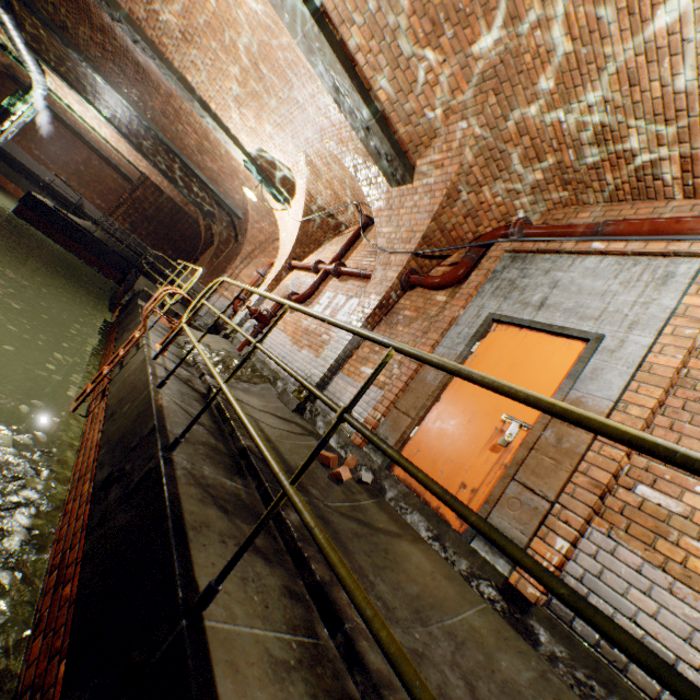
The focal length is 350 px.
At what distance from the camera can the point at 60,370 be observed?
1125cm

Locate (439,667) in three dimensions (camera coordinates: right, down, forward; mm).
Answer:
(479, 1708, 1882)

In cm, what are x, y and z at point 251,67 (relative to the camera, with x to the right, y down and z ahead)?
(-180, -515, 638)

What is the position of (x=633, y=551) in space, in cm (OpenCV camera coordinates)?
(189, 134, 233)

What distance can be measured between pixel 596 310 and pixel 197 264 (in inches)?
868

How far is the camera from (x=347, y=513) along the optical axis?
3121mm

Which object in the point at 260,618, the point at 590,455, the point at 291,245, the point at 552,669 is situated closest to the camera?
the point at 260,618

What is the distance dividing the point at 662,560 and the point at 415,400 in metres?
2.40

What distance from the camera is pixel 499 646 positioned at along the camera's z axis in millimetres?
2189

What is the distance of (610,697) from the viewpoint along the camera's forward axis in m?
1.97

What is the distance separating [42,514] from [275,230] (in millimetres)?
11796

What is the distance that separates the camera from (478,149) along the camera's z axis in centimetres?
441

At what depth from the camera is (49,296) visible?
1712 cm

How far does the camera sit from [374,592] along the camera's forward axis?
2.23 metres

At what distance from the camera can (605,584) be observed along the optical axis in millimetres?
2322

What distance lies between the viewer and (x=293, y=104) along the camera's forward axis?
646cm

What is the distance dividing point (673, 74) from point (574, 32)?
0.89m

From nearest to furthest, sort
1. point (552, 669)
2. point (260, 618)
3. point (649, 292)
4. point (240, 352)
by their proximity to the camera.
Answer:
point (260, 618) → point (552, 669) → point (649, 292) → point (240, 352)

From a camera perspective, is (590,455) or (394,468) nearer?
(590,455)

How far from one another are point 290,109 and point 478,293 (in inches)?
206

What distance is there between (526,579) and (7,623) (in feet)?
11.7

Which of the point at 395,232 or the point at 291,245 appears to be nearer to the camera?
the point at 395,232

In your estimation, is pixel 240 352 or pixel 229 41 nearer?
pixel 229 41
